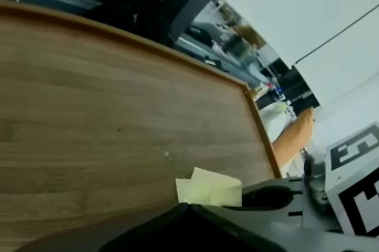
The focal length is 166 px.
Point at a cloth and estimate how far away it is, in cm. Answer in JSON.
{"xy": [209, 188], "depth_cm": 18.5}
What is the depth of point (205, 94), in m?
0.291
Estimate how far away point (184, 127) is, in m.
0.230
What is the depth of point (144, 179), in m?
0.164
